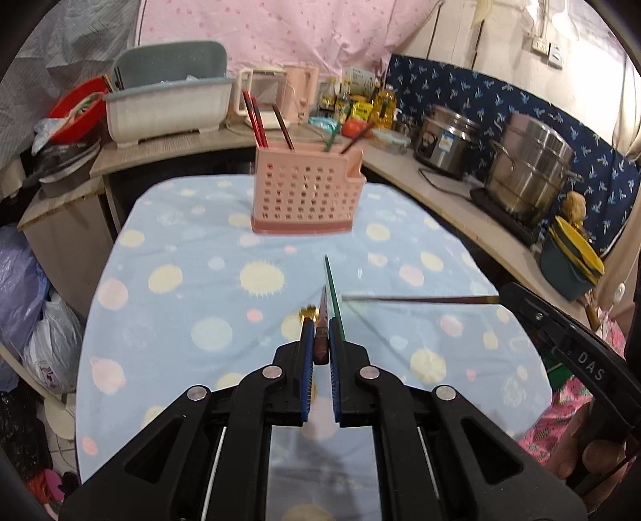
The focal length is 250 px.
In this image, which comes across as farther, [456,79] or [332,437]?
[456,79]

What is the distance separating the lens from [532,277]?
0.450m

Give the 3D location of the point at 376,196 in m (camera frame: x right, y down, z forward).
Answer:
(0.147, -0.169, 0.626)

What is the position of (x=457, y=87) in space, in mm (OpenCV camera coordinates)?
(658, -832, 837)

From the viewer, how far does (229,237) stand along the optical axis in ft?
1.251

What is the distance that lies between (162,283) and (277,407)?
0.980 feet

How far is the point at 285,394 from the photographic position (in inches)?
2.65

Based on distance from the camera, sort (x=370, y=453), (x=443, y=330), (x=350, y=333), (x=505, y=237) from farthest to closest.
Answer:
1. (x=505, y=237)
2. (x=443, y=330)
3. (x=350, y=333)
4. (x=370, y=453)

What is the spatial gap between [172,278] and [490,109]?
1.279 meters

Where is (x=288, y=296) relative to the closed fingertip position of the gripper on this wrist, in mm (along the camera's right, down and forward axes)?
(-42, 13, 186)

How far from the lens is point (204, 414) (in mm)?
52

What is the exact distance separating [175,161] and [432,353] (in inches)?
28.68

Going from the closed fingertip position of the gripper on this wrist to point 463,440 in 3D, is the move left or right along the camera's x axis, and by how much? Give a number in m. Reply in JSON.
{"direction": "right", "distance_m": 0.035}

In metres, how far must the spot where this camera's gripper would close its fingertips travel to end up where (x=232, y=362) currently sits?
0.155

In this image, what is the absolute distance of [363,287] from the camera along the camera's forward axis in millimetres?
356

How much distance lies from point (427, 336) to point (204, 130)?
79.0cm

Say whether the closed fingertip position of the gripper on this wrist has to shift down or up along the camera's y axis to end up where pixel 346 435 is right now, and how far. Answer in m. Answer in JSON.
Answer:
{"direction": "down", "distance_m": 0.135}

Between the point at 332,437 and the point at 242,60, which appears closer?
the point at 332,437

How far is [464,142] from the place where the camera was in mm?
742

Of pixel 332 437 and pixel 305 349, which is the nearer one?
pixel 305 349

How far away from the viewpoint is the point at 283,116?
2.760ft

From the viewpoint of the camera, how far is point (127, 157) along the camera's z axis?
1.466 ft

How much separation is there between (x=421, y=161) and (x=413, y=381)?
901 millimetres

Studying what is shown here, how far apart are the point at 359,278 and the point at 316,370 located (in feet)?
0.541

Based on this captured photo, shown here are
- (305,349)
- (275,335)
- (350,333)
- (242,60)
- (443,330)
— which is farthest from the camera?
(242,60)

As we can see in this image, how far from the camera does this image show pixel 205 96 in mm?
533

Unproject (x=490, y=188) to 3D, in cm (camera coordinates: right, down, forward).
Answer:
(56.7, -23.9, 66.0)
